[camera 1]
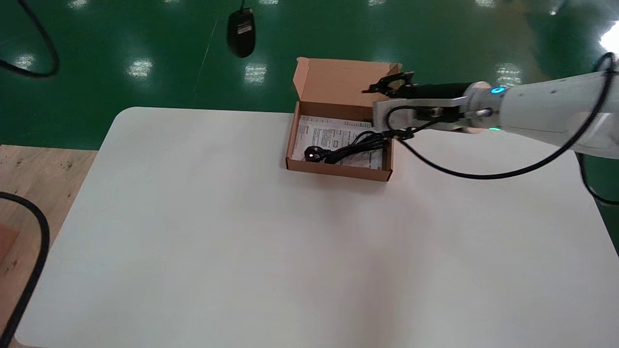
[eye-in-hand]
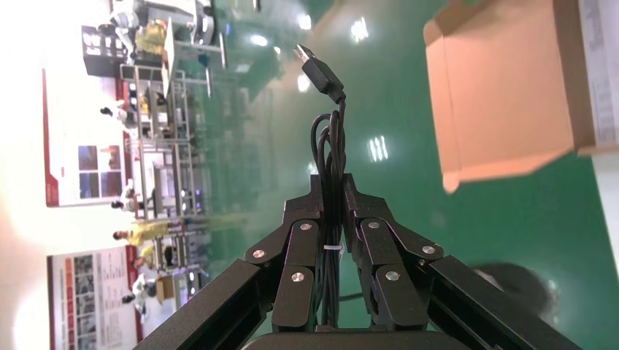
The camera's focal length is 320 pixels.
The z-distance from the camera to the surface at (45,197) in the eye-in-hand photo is 5543 millimetres.
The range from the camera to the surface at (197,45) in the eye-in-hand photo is 4210 millimetres.
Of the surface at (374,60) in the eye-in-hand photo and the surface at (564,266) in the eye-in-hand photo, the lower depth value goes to the surface at (564,266) in the eye-in-hand photo.
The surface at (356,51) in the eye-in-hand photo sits 825 millimetres from the camera.
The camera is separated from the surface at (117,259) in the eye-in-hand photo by 5754 millimetres.
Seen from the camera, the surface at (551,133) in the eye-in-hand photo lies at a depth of 398 millimetres.
